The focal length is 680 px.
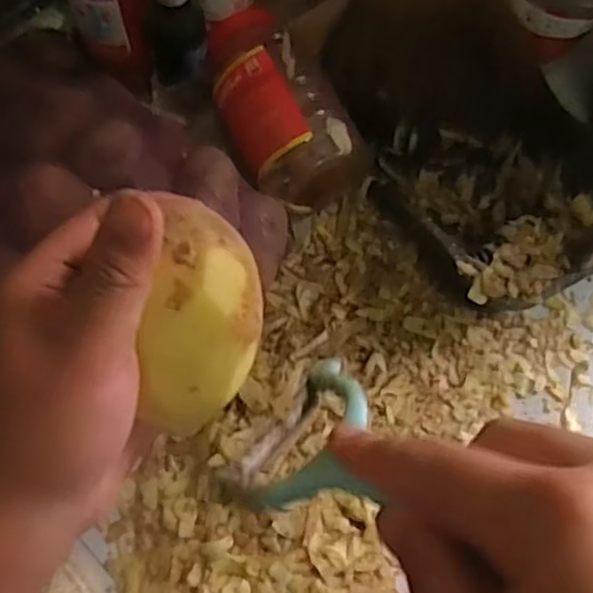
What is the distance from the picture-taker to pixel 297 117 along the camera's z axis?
0.751m

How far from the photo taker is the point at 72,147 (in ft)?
2.243

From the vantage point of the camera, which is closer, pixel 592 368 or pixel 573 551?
pixel 573 551

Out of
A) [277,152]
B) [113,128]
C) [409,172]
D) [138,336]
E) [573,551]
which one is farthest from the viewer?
[409,172]

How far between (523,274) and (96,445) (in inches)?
23.28

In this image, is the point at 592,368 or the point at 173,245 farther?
the point at 592,368

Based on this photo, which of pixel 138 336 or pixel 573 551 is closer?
pixel 573 551

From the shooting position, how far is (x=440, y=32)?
836 mm

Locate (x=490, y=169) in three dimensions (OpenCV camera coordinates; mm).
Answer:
(249, -164, 885)

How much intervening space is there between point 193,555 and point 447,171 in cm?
54.5

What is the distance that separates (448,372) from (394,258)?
149mm

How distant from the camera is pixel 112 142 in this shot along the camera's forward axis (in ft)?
2.218

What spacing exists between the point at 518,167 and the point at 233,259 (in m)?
0.738

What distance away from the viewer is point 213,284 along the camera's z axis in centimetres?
23.5

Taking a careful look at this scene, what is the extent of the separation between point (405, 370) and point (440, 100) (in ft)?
1.159

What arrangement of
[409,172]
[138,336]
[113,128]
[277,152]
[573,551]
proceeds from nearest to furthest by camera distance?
[573,551]
[138,336]
[113,128]
[277,152]
[409,172]

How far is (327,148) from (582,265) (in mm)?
298

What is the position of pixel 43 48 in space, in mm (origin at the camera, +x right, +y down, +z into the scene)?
(-318, -312, 834)

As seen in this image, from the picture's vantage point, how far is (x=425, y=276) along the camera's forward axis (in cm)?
82.8

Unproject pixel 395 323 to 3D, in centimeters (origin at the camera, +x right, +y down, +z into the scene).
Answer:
(11.5, 3.0, 80.4)

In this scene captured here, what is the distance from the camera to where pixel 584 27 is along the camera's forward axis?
0.812 meters

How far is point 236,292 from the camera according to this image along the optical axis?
24.1cm

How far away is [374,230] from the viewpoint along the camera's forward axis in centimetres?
84.2
